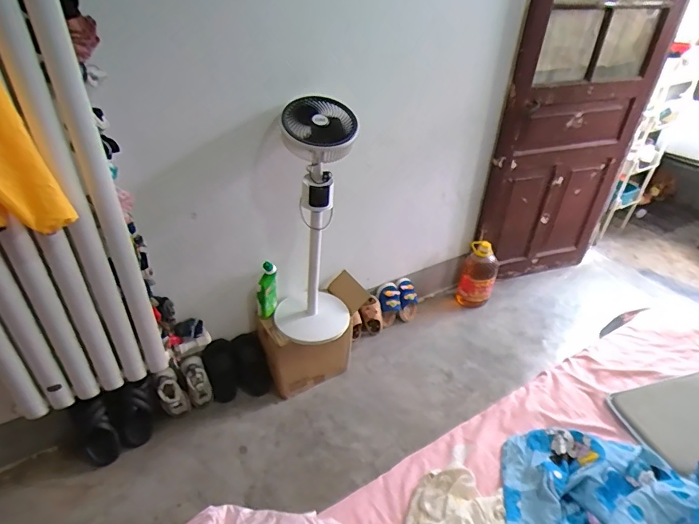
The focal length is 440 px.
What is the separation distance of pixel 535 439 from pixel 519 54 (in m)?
1.540

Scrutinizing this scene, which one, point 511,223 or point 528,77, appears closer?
point 528,77

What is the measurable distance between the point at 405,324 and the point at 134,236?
4.511 ft

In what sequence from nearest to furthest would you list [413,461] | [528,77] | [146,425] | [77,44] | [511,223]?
1. [77,44]
2. [413,461]
3. [146,425]
4. [528,77]
5. [511,223]

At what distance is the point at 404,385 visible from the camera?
1.909 metres

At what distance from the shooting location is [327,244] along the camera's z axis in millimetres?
1867

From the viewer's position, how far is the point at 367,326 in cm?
206.7

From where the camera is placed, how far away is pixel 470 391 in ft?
6.081

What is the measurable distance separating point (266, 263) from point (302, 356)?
1.300 ft

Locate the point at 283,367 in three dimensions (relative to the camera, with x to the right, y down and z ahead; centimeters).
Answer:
(-25.4, 40.3, 167.3)

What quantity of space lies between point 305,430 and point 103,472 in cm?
70.1

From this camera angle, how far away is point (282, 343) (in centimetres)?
161.8

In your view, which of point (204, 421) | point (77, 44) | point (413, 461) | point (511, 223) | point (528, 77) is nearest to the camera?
point (77, 44)

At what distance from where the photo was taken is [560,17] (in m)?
2.019

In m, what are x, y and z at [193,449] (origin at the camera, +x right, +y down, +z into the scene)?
(-0.556, 0.669, 1.555)

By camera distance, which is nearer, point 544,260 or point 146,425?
point 146,425

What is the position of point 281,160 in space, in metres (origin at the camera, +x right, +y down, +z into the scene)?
(-0.218, -0.327, 1.401)

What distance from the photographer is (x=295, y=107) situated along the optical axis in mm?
1322

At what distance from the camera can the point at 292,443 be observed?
159.2 centimetres

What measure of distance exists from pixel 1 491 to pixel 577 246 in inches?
115.44

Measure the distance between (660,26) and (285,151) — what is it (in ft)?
6.266

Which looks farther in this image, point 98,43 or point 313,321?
point 313,321

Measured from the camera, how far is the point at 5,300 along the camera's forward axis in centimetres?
109.9
